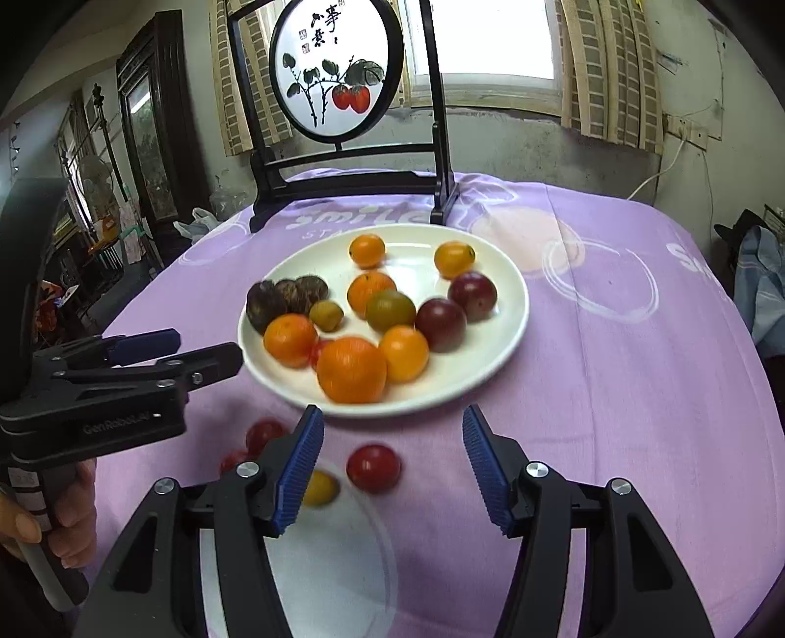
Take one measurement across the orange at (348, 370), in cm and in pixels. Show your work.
Actual size ≈ 4.4 cm
Edge pixels: (316, 370), (386, 370)
Size in pixels = 386 − 316 = 70 px
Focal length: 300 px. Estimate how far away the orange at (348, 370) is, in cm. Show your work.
Depth = focal length × actual size ÷ size in pixels = 300 × 4.4 ÷ 70 = 18.9 cm
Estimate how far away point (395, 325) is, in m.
0.223
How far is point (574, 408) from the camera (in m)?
0.186
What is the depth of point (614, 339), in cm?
21.6
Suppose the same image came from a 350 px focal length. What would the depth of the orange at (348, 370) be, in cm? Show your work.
Depth = focal length × actual size ÷ size in pixels = 350 × 4.4 ÷ 70 = 22.0 cm
